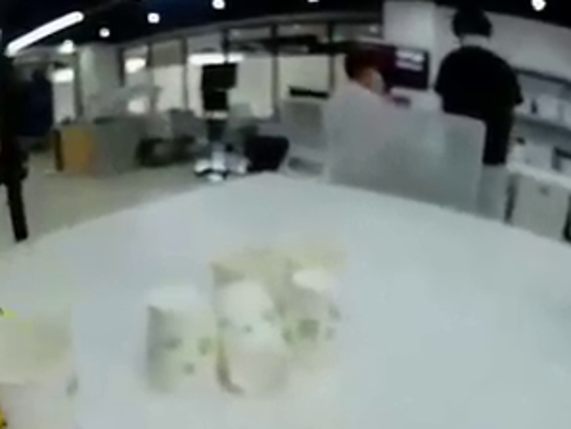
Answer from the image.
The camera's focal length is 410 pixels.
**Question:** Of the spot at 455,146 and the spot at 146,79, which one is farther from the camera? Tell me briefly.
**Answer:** The spot at 146,79.

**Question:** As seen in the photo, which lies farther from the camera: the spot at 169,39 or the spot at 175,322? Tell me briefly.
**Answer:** It would be the spot at 169,39.

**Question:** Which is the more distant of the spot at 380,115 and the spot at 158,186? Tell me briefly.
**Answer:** It would be the spot at 158,186.

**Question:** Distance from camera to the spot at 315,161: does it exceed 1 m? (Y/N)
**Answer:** Y

